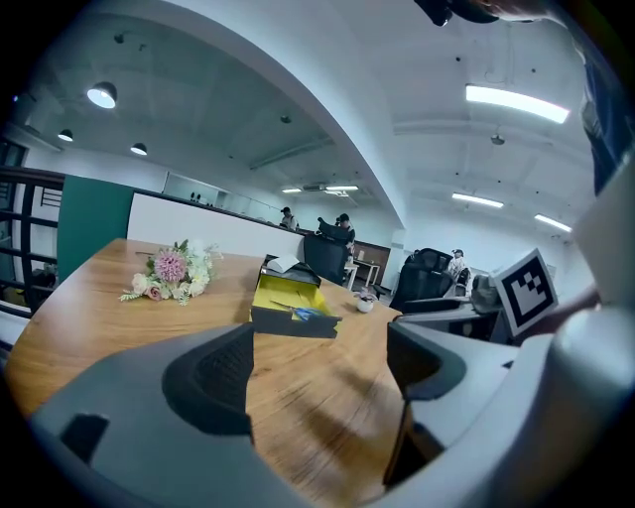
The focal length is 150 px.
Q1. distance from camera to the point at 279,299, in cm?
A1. 41.7

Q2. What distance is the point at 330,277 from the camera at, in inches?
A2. 51.5

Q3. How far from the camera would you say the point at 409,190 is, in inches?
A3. 156.3

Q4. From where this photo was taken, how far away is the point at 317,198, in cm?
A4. 525.5

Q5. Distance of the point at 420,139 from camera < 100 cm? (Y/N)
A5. N

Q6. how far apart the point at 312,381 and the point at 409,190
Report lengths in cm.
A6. 512.2

